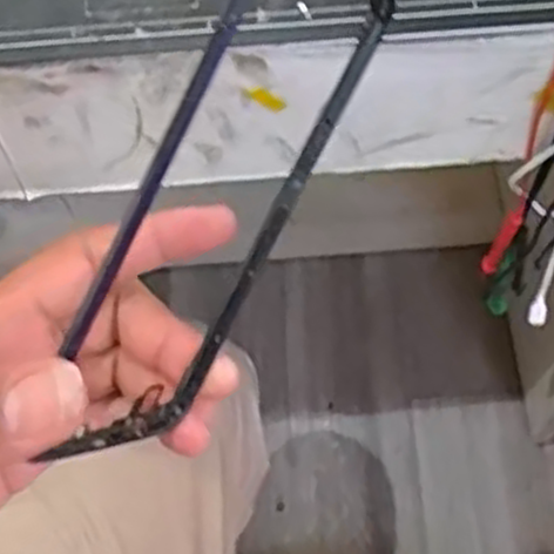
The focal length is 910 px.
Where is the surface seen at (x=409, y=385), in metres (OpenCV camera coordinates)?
(0.165, 0.133, 1.147)

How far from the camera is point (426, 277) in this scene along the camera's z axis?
1.176 metres

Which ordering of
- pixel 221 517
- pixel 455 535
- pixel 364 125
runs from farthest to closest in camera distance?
pixel 455 535 > pixel 221 517 > pixel 364 125

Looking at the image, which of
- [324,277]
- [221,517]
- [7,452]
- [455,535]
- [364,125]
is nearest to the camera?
[7,452]

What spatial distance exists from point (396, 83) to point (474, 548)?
2.460ft

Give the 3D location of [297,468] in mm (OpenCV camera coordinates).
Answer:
(26, 225, 1119)

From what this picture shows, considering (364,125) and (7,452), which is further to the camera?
(364,125)

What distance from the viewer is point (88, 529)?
1.778ft

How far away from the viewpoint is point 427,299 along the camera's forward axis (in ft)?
3.836

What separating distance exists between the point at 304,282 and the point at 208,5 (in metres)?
0.774

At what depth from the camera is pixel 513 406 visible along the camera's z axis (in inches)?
44.18

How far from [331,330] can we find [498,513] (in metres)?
0.295

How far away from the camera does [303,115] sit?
1.560 ft

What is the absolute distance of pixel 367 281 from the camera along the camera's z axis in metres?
1.191

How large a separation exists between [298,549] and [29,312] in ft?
2.818

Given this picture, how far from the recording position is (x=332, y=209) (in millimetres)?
1131

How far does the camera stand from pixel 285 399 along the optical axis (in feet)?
3.800

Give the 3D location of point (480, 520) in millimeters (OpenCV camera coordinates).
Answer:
(236, 278, 1075)

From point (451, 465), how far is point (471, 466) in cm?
2.3

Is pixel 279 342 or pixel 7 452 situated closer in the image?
pixel 7 452

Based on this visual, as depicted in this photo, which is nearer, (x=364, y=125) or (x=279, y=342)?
(x=364, y=125)

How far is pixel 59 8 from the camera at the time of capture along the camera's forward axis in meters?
0.437

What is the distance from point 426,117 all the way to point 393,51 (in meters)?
0.063
